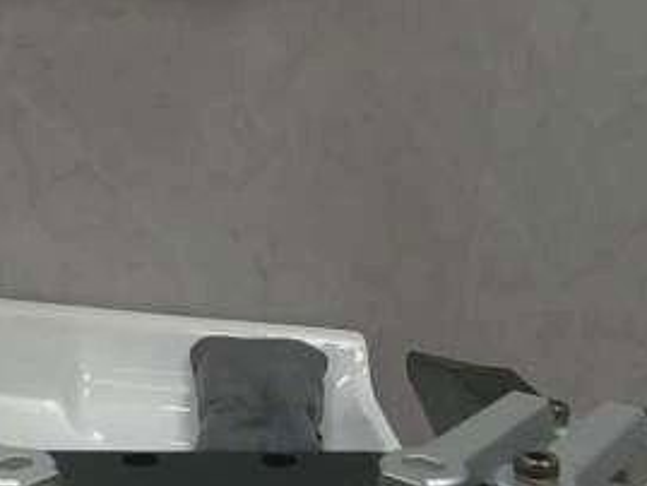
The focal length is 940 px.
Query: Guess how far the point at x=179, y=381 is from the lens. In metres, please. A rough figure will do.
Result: 0.69 m
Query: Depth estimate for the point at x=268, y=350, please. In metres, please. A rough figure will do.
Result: 0.68 m
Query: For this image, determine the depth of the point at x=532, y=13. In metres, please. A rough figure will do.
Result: 0.72 m
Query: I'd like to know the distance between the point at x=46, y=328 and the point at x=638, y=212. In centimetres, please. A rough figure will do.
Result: 46 cm
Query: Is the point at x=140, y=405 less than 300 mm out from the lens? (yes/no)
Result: No
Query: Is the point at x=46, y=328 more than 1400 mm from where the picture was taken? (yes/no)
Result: No
